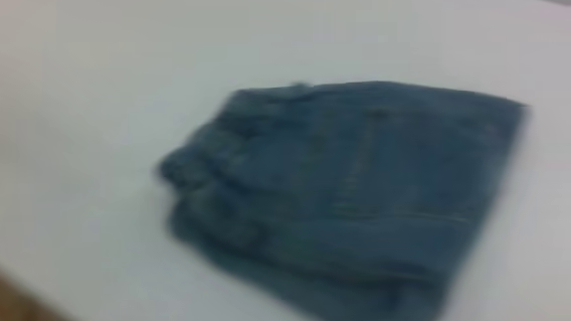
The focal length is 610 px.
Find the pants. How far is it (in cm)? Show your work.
Pixel: (350, 200)
Opposite edges: (215, 116), (476, 238)
Apparent span = sqrt((476 - 215)**2 + (238 - 116)**2) = 288 px
Real span ~ 25.6 cm
Depth = focal length * real span / apparent span = 610 * 25.6 / 288 = 54.2 cm
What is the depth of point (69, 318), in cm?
50.2
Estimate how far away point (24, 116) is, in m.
0.644
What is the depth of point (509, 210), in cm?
50.6
